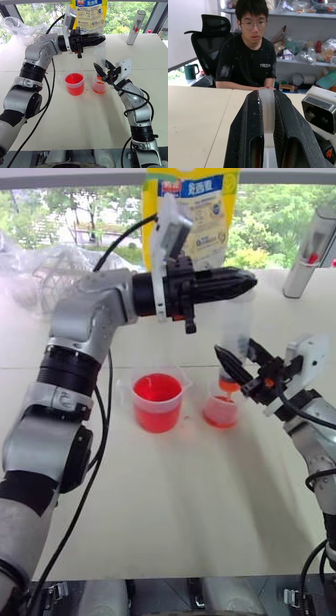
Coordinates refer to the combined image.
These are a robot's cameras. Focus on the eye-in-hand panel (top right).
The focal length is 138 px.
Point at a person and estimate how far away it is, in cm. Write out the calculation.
Location: (249, 59)
Endpoints: (223, 45), (273, 45)
Span in pixels = 273 - 223 = 50 px
Actual span ~ 34.8 cm
Distance from the camera = focal length * actual span / span in pixels = 138 * 34.8 / 50 = 96.0 cm
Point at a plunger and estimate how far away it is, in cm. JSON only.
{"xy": [267, 115], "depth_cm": 8.4}
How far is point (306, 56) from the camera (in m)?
1.412
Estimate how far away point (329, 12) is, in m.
1.224
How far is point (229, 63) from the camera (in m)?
0.866
